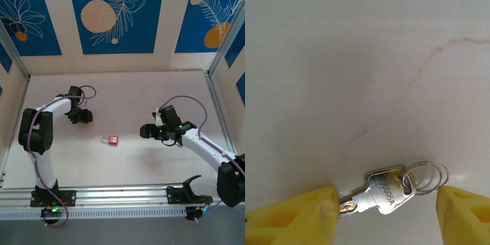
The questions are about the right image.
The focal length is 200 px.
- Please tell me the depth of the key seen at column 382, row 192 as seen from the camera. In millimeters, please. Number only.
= 97
